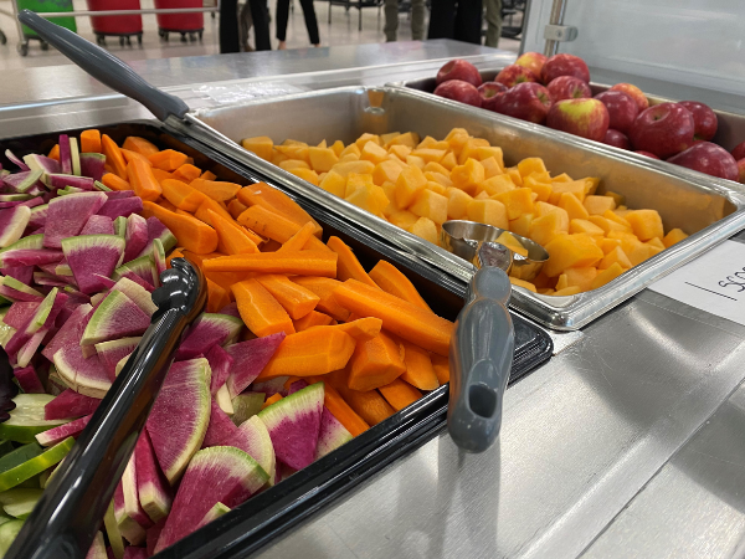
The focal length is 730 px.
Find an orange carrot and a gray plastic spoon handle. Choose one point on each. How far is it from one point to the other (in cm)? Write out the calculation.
Orange carrot: at (278, 263), depth ≈ 48.6 cm
Gray plastic spoon handle: at (479, 360), depth ≈ 32.6 cm
Offset across the image ≈ 11.9 cm
Depth offset = 48.6 − 32.6 = 16.0 cm
Total distance = √(offset across the image² + depth offset²) = √(11.9² + 16.0²) = 19.9 cm
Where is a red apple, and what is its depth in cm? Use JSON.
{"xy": [708, 160], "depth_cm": 75.6}
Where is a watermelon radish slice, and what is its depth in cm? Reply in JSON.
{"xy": [180, 416], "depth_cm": 37.7}
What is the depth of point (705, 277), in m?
0.533
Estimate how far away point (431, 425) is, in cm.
37.8
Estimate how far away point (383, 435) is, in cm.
36.6
